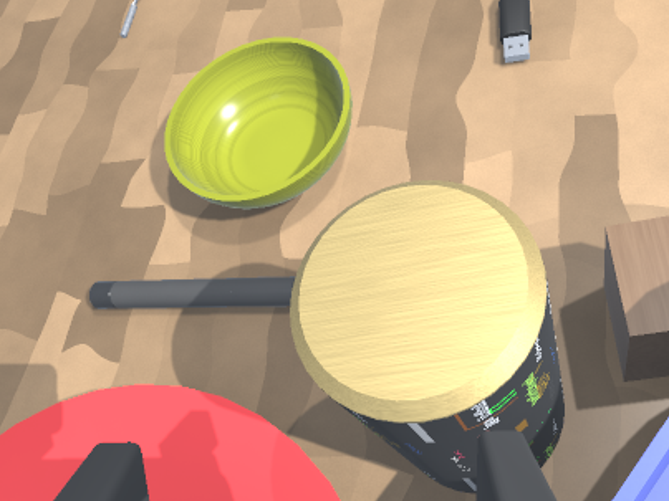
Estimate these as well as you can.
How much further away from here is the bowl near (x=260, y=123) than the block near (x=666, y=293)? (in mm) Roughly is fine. 156
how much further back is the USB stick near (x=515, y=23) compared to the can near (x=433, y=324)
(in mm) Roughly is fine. 178
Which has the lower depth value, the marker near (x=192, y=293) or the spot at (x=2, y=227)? marker near (x=192, y=293)
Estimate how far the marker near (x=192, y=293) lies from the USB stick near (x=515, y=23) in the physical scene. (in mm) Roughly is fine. 202
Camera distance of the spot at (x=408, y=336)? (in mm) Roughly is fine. 167
